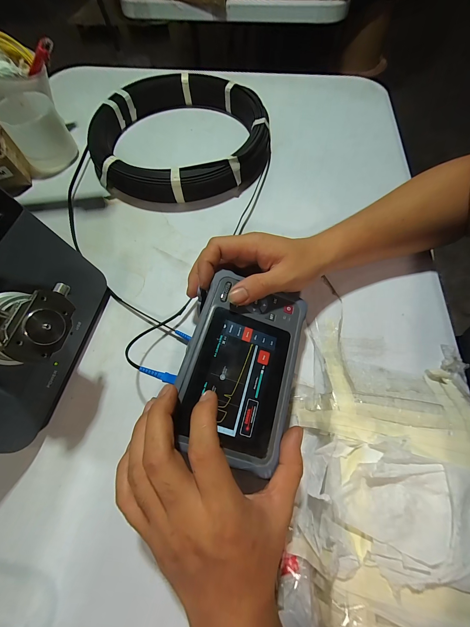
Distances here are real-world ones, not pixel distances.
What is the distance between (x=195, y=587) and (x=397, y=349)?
279 millimetres

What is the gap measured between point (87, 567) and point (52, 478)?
3.14 inches

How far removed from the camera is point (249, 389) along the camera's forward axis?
22.1cm

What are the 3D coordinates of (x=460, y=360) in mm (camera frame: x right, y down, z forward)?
(244, 51, 268)

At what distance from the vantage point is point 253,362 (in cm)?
23.0

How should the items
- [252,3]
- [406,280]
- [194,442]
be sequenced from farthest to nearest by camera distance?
1. [252,3]
2. [406,280]
3. [194,442]

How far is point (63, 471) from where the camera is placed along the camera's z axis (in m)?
0.240

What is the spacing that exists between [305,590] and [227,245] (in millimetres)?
299

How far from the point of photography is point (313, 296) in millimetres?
313

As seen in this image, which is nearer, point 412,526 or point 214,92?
point 412,526

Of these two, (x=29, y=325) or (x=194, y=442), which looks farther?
(x=29, y=325)

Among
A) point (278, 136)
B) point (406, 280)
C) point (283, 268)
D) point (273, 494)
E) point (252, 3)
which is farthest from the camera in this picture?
point (252, 3)

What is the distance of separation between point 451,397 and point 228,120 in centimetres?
55.0

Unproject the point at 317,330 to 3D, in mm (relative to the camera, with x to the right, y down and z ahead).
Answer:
(99, 21, 297)

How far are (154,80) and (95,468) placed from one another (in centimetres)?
60.4

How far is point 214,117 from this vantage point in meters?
0.470

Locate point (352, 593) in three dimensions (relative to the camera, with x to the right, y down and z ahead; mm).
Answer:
(84, 200, 177)

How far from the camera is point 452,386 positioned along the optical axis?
0.827 ft

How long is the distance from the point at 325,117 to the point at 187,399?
22.68 inches

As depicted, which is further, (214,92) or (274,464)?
(214,92)

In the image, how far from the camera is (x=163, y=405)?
17.7 cm

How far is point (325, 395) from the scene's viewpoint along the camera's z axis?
244 mm

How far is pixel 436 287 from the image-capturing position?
1.036ft
